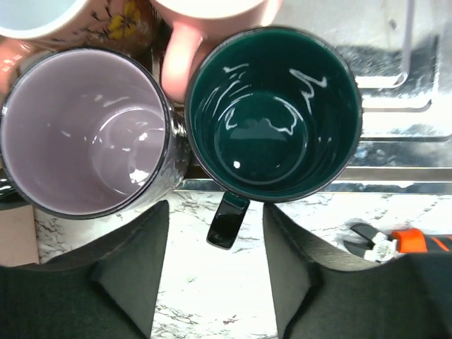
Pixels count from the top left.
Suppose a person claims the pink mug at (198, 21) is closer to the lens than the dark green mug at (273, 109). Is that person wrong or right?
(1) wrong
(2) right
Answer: 2
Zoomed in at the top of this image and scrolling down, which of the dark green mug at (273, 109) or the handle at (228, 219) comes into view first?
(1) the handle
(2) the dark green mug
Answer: 2
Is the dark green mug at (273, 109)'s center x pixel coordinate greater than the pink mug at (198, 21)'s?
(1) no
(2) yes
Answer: 2
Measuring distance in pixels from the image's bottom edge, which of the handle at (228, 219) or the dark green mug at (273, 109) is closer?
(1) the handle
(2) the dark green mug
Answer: 1
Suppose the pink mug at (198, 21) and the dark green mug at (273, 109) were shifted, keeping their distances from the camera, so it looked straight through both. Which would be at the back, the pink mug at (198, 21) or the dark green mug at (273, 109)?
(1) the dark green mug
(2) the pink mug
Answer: 1
